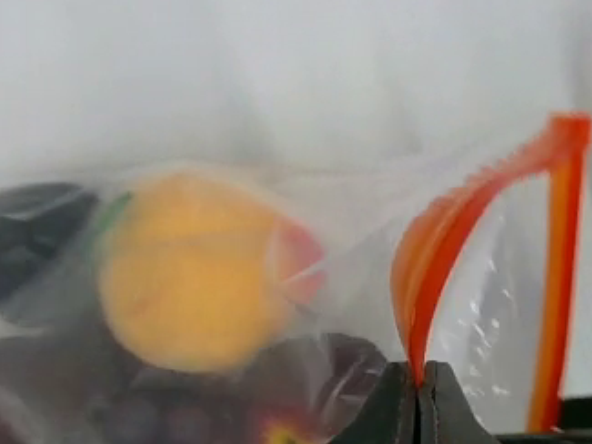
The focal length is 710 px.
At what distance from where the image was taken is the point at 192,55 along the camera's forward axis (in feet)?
1.257

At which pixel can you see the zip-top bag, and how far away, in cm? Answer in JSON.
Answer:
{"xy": [359, 213], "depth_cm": 37.1}

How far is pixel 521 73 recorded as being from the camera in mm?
404

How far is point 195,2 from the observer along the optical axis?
1.279 feet

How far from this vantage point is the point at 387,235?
37.1 centimetres

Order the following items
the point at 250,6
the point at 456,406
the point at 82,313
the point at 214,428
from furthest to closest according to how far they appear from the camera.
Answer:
the point at 250,6 → the point at 82,313 → the point at 214,428 → the point at 456,406

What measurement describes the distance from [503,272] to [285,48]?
0.167 metres

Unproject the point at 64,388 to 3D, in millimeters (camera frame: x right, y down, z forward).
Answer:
(-103, 75, 333)

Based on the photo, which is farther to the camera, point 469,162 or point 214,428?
point 469,162

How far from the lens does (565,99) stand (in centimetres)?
40.4

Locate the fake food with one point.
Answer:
(190, 272)

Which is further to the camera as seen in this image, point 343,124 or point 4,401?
point 343,124

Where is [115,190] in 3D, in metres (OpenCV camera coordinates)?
(-0.085, -0.014, 0.361)

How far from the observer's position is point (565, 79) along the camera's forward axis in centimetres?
40.7

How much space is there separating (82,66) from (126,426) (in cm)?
17.6

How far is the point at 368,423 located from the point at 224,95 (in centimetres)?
29.3

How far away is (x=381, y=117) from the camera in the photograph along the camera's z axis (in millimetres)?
388

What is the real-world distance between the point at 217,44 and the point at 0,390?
0.644 ft

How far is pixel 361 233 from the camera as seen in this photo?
36.9 centimetres
